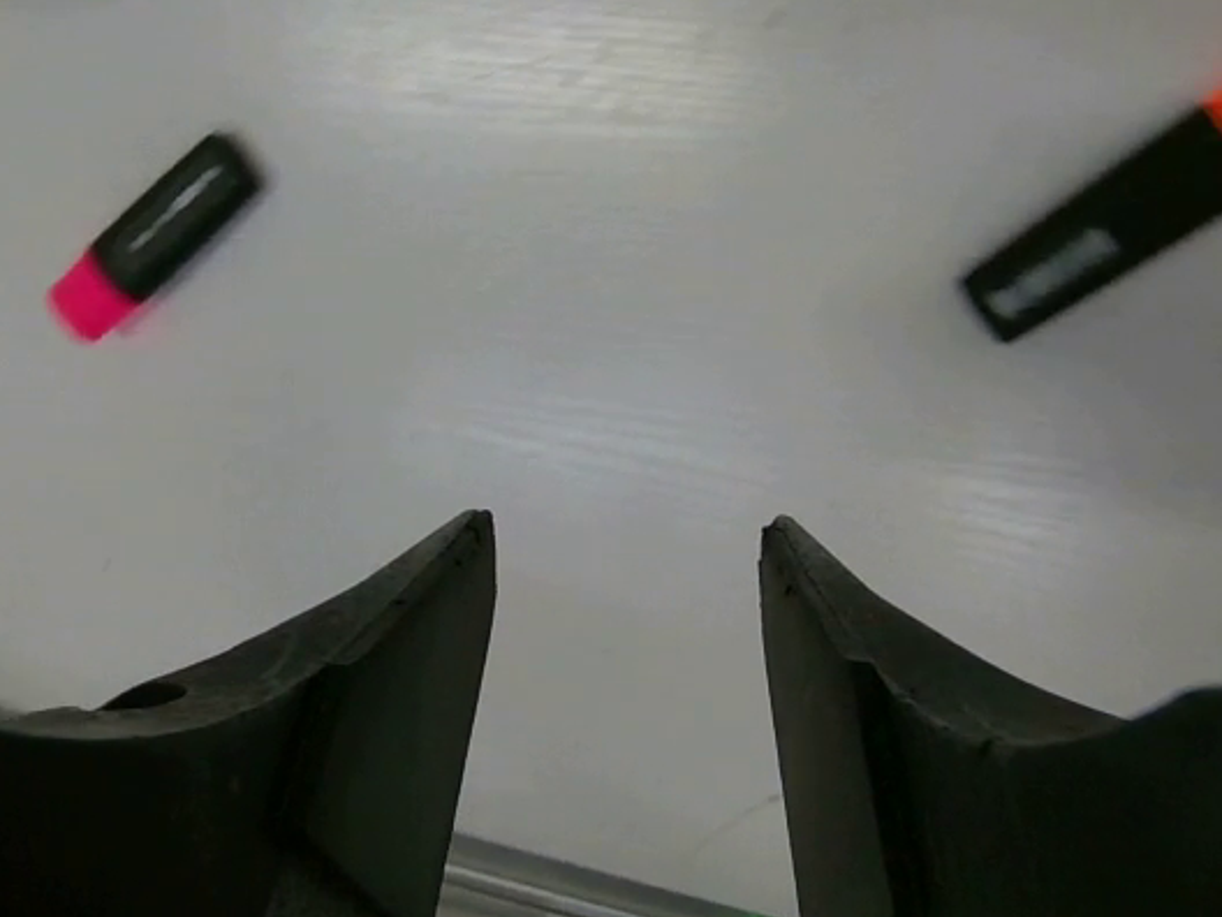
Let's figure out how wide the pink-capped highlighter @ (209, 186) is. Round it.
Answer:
Approximately 0.03 meters
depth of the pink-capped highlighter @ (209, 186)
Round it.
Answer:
Approximately 0.31 meters
